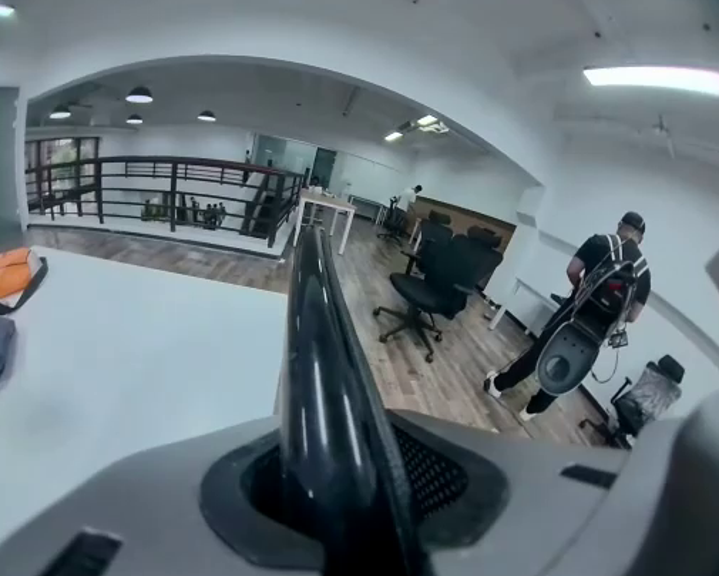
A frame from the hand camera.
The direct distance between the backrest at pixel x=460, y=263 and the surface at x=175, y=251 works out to 3.01 metres.
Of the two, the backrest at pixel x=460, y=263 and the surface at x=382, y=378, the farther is the backrest at pixel x=460, y=263.
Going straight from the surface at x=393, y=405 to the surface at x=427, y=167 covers 6.46 metres.
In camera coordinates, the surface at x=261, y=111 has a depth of 4.29 metres.
